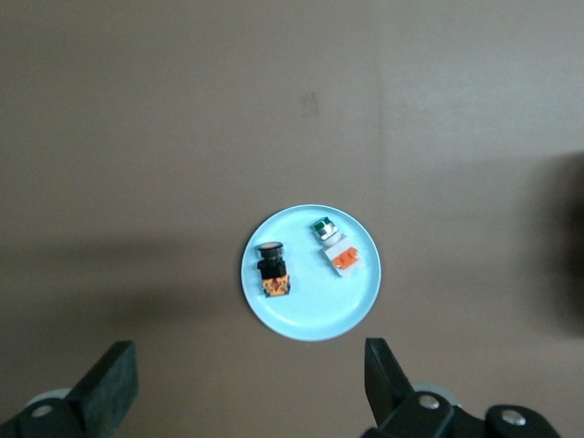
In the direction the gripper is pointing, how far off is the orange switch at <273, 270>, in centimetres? 33.4 centimetres
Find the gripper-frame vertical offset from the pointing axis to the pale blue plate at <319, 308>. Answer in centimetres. down 11.7 centimetres
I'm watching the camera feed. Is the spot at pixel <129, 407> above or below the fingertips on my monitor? below
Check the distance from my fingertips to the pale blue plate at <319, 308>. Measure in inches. 15.1 inches
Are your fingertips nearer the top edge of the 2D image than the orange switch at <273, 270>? no
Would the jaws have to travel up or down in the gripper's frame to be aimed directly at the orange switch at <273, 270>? down
